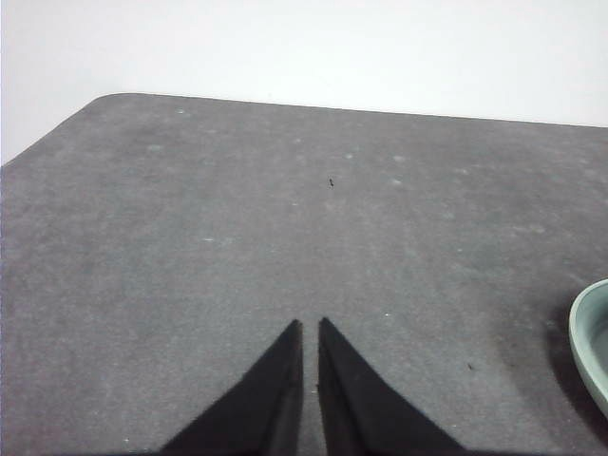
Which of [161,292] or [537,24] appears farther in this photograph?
[537,24]

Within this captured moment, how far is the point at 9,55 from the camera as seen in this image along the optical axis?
0.644m

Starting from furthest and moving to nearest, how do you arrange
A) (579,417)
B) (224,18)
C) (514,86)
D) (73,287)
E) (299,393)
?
(514,86), (224,18), (73,287), (579,417), (299,393)

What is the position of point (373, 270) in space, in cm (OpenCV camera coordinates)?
(5.1, 3.4, 34.9)

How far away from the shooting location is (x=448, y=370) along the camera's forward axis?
0.269 meters

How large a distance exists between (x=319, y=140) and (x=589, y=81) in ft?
1.533

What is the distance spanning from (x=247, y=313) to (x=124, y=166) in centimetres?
26.2

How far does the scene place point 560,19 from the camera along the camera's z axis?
644 mm

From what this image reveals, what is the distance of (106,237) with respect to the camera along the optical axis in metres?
0.355

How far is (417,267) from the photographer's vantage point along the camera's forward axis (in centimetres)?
35.6

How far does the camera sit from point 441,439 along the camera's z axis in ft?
0.226

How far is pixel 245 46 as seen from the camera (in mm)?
652

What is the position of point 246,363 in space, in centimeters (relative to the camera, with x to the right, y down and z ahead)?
(-3.9, 8.1, 26.0)

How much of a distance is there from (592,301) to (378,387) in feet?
0.937

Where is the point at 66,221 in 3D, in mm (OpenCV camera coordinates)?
(-207, -6, 368)

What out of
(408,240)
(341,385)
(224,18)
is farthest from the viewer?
(224,18)

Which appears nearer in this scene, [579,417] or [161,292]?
[579,417]

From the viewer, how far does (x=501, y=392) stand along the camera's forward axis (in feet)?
0.846

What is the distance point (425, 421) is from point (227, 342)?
0.214 m

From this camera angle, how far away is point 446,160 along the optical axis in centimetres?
55.8

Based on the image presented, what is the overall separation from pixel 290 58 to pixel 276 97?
0.064 m

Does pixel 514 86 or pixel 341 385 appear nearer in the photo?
pixel 341 385

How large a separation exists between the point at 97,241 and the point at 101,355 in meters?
0.123
